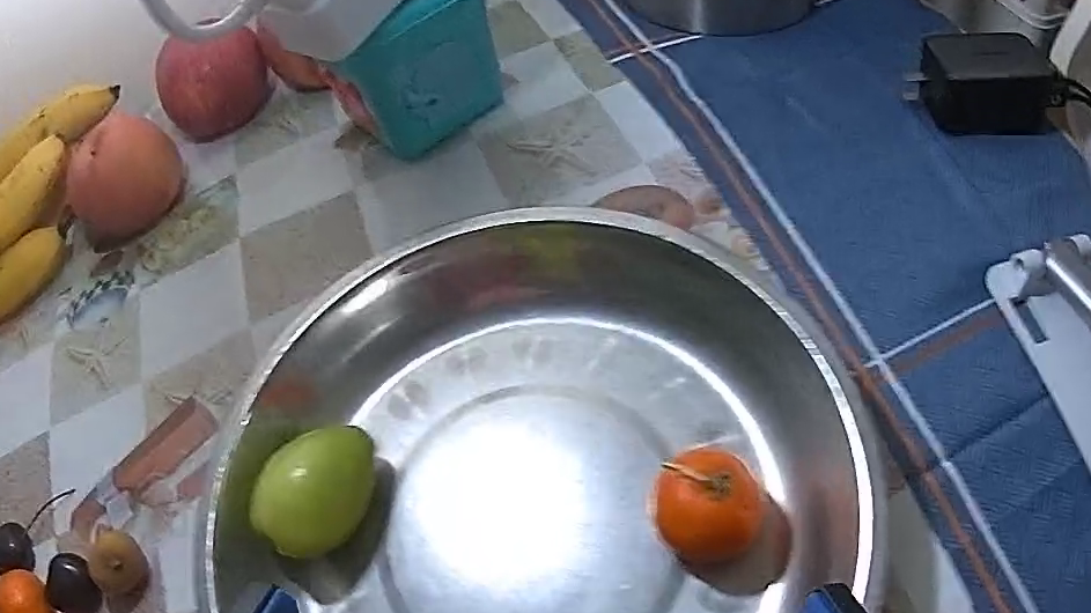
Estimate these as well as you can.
Measured from the camera, the small orange located at (x=709, y=501) is 21 centimeters away.
To fit around the small orange located at (x=709, y=501), the fingers should spread 4 centimeters.
The camera sees the steel bowl at a depth of 28 centimeters.
